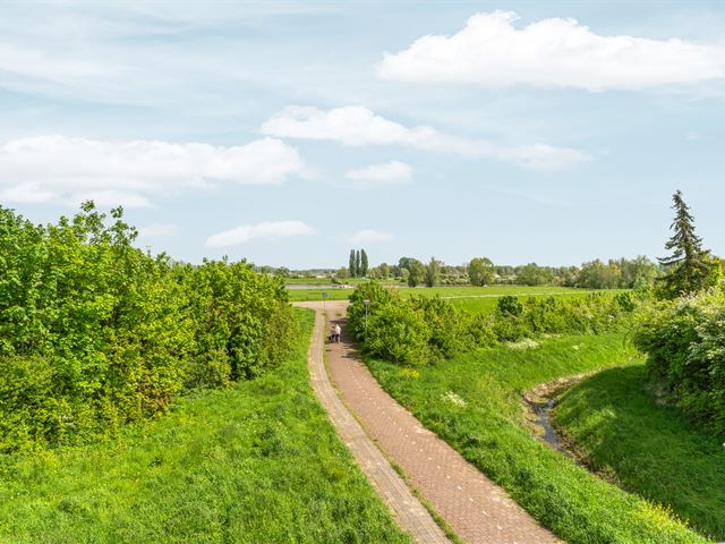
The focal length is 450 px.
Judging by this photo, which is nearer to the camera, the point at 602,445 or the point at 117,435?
the point at 117,435

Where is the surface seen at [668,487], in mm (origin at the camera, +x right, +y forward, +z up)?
(11007, 16338, -7764)

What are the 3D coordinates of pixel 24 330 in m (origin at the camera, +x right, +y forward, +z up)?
(-10.64, 14.31, -1.85)

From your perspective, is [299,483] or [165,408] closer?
[299,483]

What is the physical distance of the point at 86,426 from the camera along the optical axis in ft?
51.3

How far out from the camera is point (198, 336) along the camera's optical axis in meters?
22.1

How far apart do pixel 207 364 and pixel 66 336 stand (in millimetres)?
7334

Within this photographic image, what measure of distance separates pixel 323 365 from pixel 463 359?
1025cm

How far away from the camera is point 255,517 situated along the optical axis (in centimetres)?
1182

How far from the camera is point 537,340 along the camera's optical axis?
38.0m

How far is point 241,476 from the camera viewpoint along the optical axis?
44.5 feet

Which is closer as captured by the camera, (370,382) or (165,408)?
(165,408)

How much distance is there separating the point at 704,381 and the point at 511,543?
631 inches

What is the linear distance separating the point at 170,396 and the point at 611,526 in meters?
16.7

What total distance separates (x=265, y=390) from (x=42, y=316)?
1012 centimetres

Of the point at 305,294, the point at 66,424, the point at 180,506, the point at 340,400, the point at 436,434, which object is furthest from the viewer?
the point at 305,294

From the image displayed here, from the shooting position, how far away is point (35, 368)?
555 inches

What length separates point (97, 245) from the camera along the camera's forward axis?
17.4m

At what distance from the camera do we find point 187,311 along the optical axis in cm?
2073

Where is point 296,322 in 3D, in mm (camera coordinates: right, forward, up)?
(-4678, 32122, -3584)

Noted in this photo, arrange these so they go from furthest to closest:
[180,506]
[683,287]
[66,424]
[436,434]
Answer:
1. [683,287]
2. [436,434]
3. [66,424]
4. [180,506]

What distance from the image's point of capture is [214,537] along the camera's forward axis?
11.0 metres

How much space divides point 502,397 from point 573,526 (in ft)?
49.7
